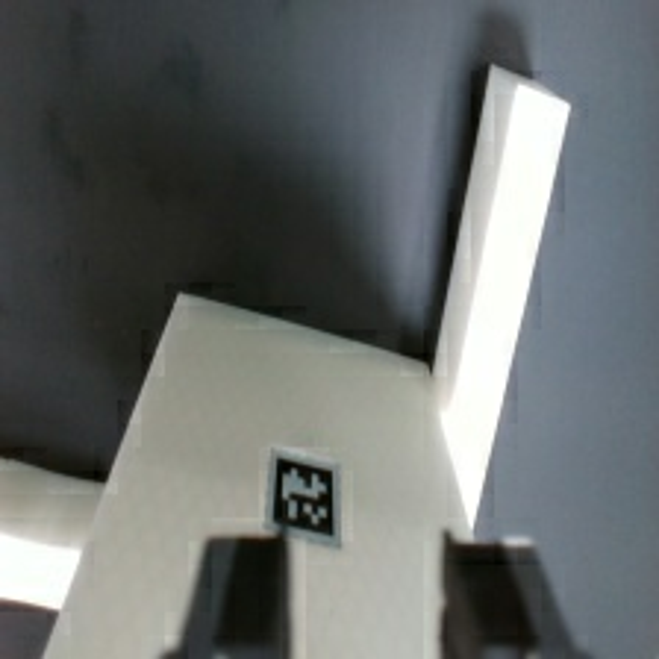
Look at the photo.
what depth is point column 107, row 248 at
Depth: 20.9 centimeters.

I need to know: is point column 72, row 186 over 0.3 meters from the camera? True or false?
False

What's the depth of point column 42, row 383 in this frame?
Its depth is about 22.3 centimeters.

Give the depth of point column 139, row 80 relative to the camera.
Close to 19.2 centimeters.

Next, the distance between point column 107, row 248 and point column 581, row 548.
It's about 25.9 centimeters.

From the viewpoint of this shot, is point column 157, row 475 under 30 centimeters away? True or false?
True

